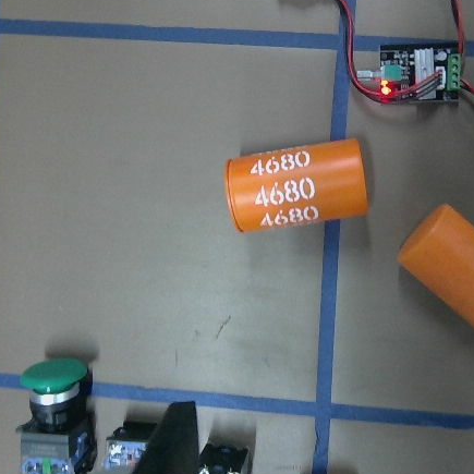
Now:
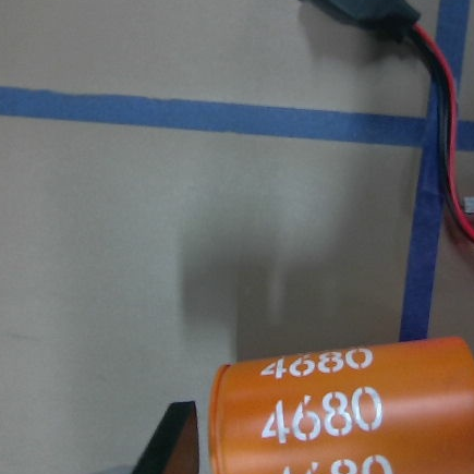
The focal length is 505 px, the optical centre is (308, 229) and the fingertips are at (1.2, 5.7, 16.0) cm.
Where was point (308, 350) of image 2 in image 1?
[274, 151]
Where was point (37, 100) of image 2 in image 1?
[136, 30]
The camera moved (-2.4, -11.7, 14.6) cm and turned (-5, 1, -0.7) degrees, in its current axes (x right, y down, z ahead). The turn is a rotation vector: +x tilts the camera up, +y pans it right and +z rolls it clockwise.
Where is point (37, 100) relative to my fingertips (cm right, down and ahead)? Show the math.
Match in image 1: (136, 30)
Lens distortion: small
Corrected for the turn = (136, 30) rotated by (5, -1, 0.7) degrees = (122, -27)
Shift in y = -27 - 100 = -127 px
Pixels from centre = -27 - 229 = -256 px
Depth = (focal length × move down - pixels from centre × move ahead) / shift = (505 × (-11.7) - (-256) × 14.6) / (-127) = (-5908.5 - (-3737.6)) / (-127) = -2170.9 / (-127) = 17.1 cm
Right of the camera = (x - centre x) × depth / focal length = (37 - 308) × 17.1 / 505 = -9.2 cm
Down from the camera = (y - centre y) × depth / focal length = (100 - 229) × 17.1 / 505 = -4.4 cm
Offset = (right, down, depth) - fingertips = (-9.2, -4.4, 17.1) - (1.2, 5.7, 16.0) = (-10.4, -10.1, 1.1) cm
Between the fingers? no
